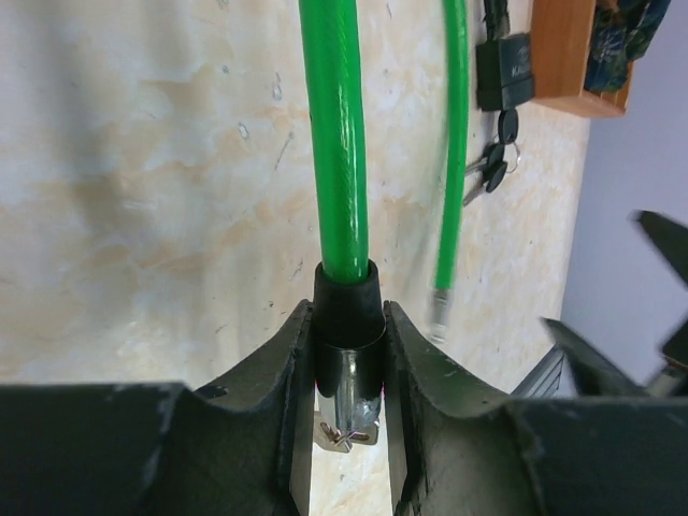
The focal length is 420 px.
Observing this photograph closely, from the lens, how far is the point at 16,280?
0.117 metres

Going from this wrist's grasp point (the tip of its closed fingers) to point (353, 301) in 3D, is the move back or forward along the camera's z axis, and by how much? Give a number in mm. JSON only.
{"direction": "back", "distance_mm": 39}

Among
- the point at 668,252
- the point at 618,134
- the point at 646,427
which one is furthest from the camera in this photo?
the point at 618,134

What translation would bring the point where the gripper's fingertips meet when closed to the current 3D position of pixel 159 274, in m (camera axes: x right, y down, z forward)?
(-0.069, -0.013, 0.000)

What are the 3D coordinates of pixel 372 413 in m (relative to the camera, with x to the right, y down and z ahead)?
(0.007, 0.049, 0.132)

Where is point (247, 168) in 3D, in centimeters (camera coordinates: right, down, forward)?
(-4.1, -3.7, 17.1)

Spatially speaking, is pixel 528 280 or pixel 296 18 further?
pixel 528 280

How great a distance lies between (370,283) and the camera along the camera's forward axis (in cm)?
11.0

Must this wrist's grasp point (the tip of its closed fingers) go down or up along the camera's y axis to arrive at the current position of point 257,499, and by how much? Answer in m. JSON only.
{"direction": "down", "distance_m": 0.020}

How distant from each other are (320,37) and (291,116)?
0.100m

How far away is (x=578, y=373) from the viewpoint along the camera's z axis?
0.213 m

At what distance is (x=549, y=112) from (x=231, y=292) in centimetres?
42.9

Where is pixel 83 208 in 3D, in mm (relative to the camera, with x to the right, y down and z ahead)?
(-81, -15, 127)

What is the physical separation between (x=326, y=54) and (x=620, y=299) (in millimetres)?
737

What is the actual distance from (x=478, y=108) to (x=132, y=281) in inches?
10.96

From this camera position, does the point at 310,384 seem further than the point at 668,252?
No

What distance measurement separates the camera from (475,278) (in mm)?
377

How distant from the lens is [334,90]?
0.296 feet

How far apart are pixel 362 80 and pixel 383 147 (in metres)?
0.039

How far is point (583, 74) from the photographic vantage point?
35.6 centimetres

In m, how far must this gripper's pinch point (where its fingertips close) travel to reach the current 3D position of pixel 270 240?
0.058

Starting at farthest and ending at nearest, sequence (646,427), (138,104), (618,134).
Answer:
(618,134)
(138,104)
(646,427)

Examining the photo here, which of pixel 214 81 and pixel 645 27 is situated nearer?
pixel 214 81

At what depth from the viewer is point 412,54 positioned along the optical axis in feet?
0.797

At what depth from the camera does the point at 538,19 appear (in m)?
0.368

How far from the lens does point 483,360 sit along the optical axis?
1.416ft

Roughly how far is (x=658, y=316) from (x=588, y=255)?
0.134m
